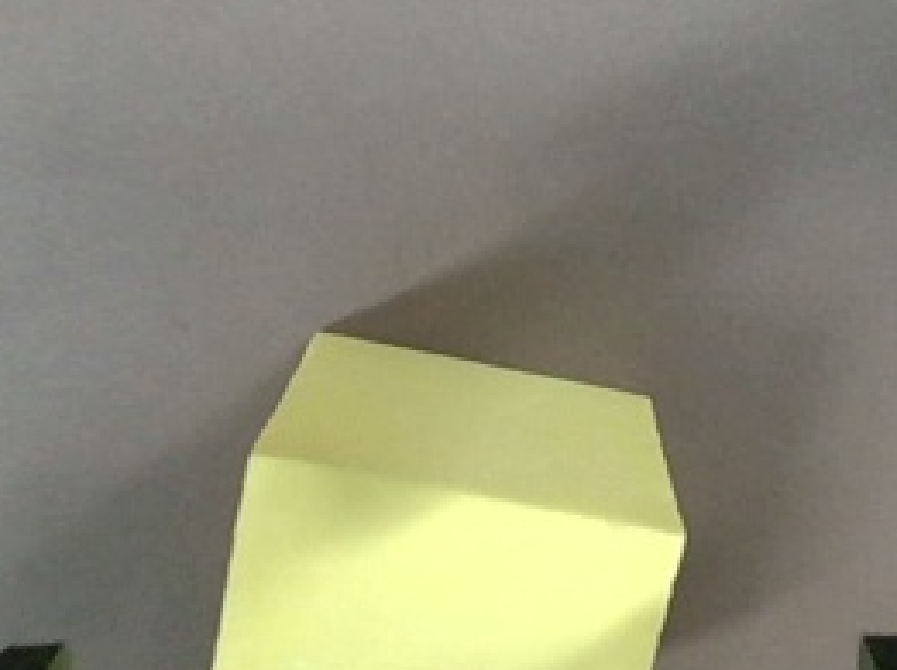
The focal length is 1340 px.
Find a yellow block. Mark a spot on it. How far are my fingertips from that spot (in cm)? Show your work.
Where the fingertips would meet: at (474, 657), depth: about 16.4 cm
Yellow block: at (458, 537), depth: about 17.4 cm
Ahead = object depth - fingertip depth = 17.4 - 16.4 = 1.0 cm
Right of the fingertips: about -0.3 cm
Down from the fingertips: about -1.2 cm
Straight-line distance = sqrt(ahead^2 + right^2 + down^2) = sqrt(1.0^2 + (-0.3)^2 + (-1.2)^2) = 1.6 cm
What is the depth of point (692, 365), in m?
0.247
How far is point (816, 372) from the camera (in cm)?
24.7
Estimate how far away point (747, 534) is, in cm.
25.3
